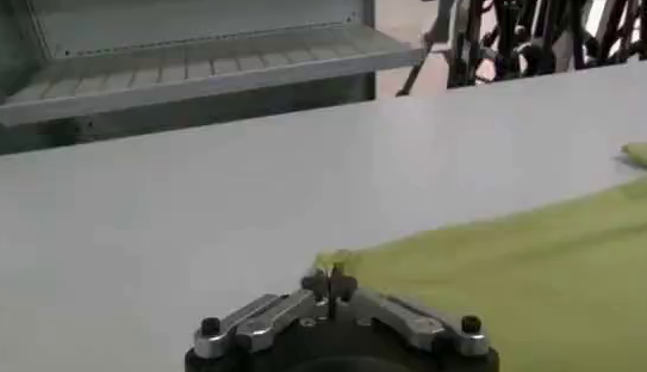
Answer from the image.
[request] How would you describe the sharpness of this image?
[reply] The image is somewhat soft and lacks fine detail.
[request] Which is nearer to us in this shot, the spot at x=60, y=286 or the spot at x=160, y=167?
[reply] the spot at x=60, y=286
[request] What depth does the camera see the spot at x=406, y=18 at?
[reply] 50in
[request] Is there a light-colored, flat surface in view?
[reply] Yes, a light-colored, flat surface spans much of the view.
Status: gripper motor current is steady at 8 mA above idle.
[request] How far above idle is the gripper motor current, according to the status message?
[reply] The gripper motor current is 8 mA above idle.
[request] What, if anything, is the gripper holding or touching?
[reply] A corner of yellow-green fabric
